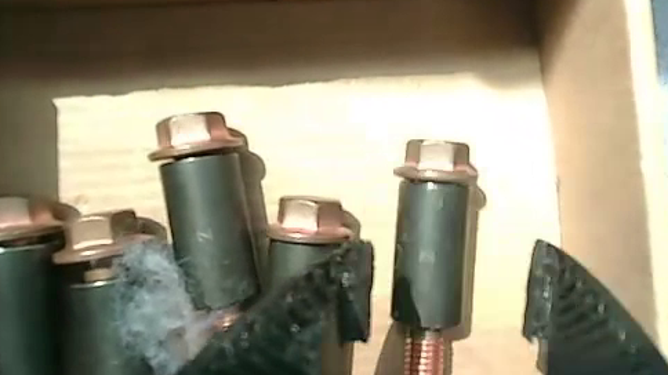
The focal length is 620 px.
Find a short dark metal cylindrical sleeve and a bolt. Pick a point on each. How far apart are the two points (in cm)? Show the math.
Short dark metal cylindrical sleeve: pixel (432, 207), depth ~ 14.5 cm
Bolt: pixel (439, 173), depth ~ 14.5 cm
Difference in the image plane ~ 0.8 cm
Depth difference = 14.5 - 14.5 = 0.0 cm
Distance = sqrt(difference in the image plane**2 + depth difference**2) = sqrt(0.8**2 + 0.0**2) = 0.8 cm
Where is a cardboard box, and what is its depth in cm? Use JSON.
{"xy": [344, 37], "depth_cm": 16.6}
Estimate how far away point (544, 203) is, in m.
0.17
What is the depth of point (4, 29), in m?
0.15
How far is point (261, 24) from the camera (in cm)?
16.4
